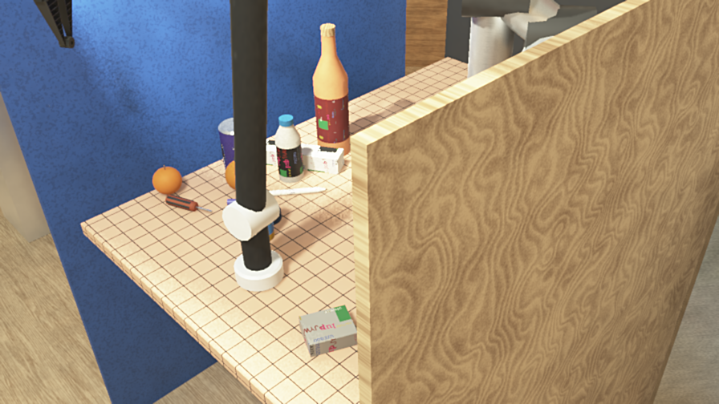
Of the spot at column 231, row 22 and the spot at column 156, row 12, the camera is closer to the spot at column 231, row 22.
The camera sees the box located at column 328, row 330 at a depth of 3.6 feet.
The spot at column 101, row 0 lies at roughly 4.7 feet from the camera.
